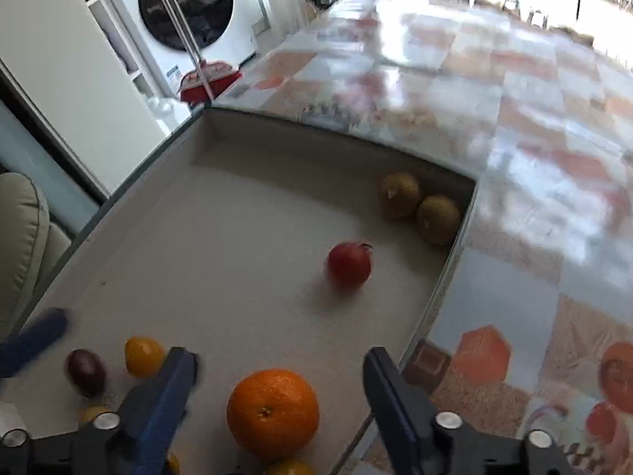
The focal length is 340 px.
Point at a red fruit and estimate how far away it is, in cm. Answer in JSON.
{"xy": [348, 264], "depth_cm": 16.2}
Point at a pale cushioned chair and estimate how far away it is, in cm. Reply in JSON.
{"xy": [5, 246], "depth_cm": 45.1}
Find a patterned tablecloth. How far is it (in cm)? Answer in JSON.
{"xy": [532, 142], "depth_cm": 19.4}
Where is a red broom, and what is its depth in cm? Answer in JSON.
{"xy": [206, 79], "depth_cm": 108.5}
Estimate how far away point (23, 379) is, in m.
0.194
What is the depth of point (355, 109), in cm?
25.2
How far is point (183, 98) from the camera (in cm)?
116.5
